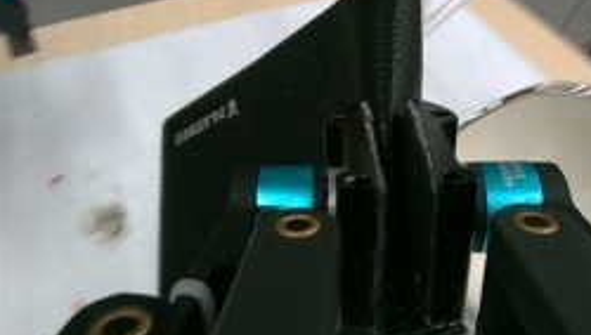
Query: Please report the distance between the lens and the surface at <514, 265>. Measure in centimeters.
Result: approximately 6.4 centimeters
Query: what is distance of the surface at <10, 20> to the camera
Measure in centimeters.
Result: approximately 29.8 centimeters
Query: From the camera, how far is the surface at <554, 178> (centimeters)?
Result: approximately 8.6 centimeters
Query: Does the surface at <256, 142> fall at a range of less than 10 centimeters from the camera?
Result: no
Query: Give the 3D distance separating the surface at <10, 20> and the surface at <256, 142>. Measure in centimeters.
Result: approximately 22.1 centimeters
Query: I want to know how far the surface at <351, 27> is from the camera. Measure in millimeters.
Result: approximately 121 millimeters
